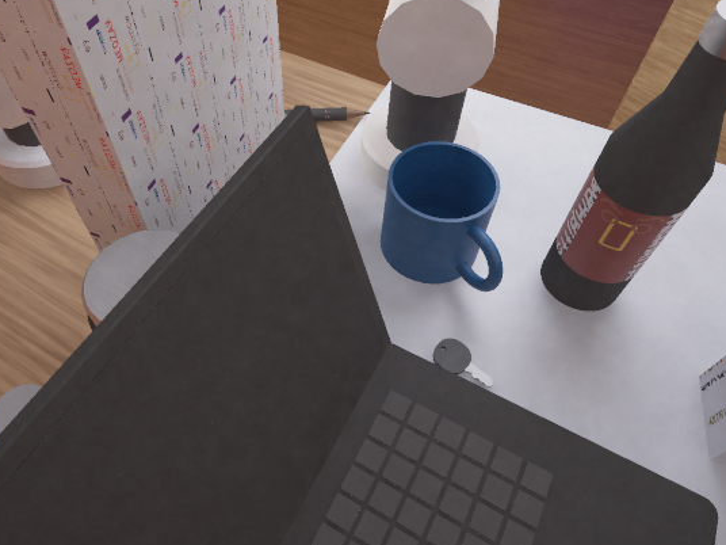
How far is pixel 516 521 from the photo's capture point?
1.166 ft

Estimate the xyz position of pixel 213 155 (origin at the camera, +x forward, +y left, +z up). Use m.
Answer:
(0.366, 0.101, 0.079)

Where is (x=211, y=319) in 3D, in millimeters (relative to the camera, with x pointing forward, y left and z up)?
(242, 67, -20)

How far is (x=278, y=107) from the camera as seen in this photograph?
0.451 meters

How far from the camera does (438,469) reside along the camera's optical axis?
367 mm

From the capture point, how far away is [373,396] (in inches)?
15.44

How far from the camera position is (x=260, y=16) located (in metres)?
0.369

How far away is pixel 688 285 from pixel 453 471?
254 millimetres

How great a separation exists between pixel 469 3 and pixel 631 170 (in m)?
0.145

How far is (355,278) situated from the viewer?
1.145ft

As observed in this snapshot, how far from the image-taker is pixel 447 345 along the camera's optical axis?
42.7cm

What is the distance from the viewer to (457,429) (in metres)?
0.383

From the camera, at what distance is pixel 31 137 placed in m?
0.472

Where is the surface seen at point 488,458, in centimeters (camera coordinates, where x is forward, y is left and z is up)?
(37.4, -7.8, -11.7)
